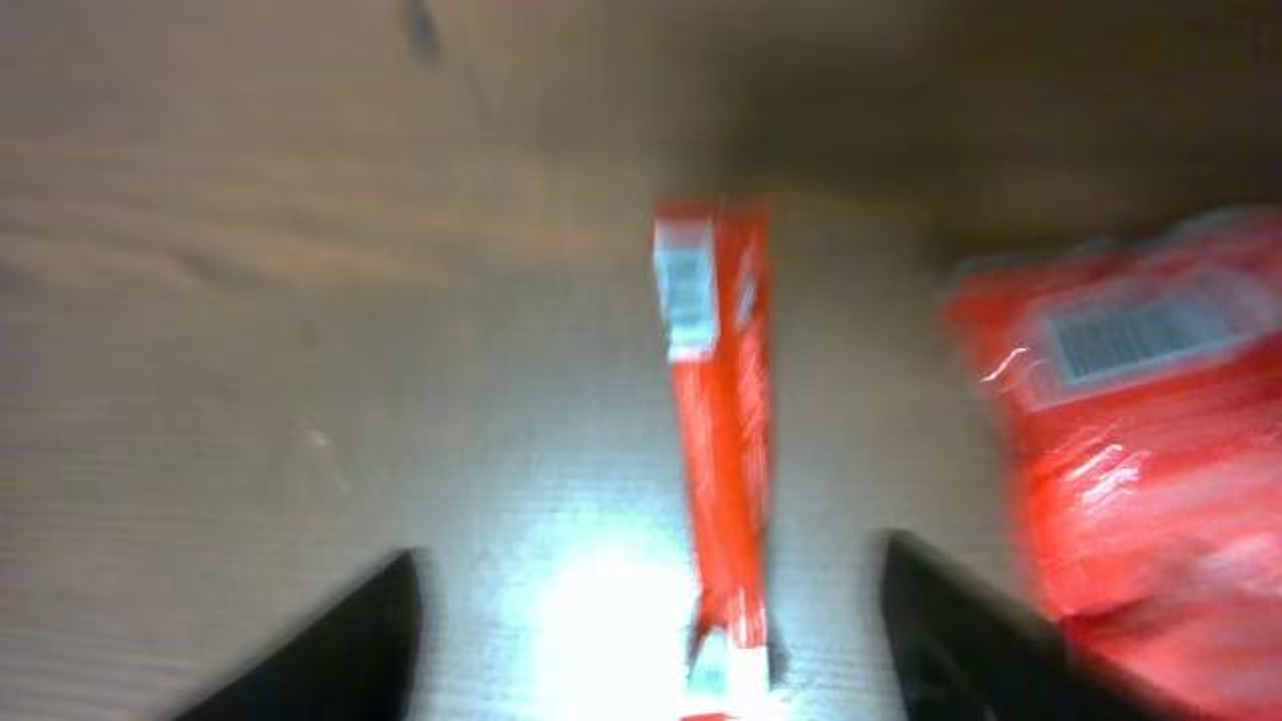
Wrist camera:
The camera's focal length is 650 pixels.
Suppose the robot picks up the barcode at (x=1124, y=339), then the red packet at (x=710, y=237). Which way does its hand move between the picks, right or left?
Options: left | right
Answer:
left
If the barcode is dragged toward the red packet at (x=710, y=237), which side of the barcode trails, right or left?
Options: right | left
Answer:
right
